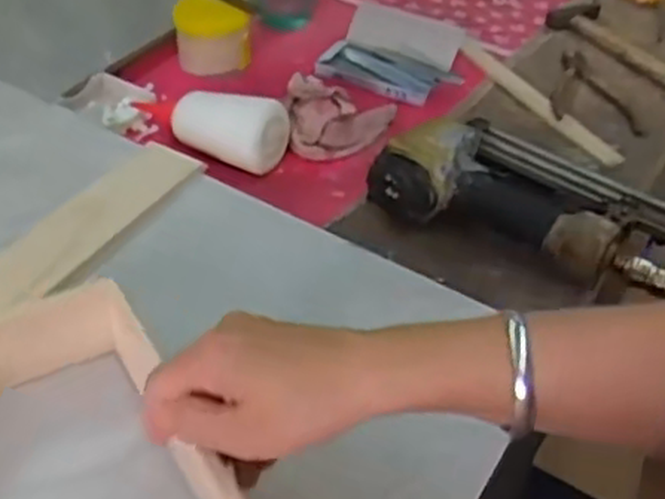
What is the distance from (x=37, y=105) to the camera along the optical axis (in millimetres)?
757

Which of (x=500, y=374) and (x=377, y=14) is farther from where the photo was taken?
(x=377, y=14)

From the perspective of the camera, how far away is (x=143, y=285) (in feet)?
2.05

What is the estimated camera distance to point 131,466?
495mm

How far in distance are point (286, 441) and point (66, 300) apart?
0.20 meters

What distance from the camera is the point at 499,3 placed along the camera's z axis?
103.6cm

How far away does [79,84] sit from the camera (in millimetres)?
824

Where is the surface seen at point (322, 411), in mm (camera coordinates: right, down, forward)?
(-5, 78, 398)

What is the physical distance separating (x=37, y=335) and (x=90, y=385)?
0.150 feet

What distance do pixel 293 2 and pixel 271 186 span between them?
0.40m

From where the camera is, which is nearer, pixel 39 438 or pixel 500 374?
pixel 500 374

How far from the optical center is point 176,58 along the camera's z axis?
0.88m

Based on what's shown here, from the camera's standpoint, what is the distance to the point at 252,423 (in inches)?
15.63

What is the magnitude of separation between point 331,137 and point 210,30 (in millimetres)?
186

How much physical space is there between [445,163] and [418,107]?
0.18 metres

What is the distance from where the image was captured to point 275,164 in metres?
0.76

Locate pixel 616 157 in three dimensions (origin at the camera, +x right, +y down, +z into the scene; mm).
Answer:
(267, -87, 792)

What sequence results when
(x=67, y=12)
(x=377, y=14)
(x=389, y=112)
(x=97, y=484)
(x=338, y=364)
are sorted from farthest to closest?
(x=67, y=12), (x=377, y=14), (x=389, y=112), (x=97, y=484), (x=338, y=364)

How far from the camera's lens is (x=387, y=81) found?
2.812 ft

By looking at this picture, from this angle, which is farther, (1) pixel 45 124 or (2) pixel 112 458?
(1) pixel 45 124

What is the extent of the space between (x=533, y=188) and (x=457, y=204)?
8.4 centimetres

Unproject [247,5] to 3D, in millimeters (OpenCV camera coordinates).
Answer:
(-87, -251, 853)

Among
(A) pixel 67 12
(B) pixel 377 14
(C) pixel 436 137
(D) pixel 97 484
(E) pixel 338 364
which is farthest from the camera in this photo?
(A) pixel 67 12
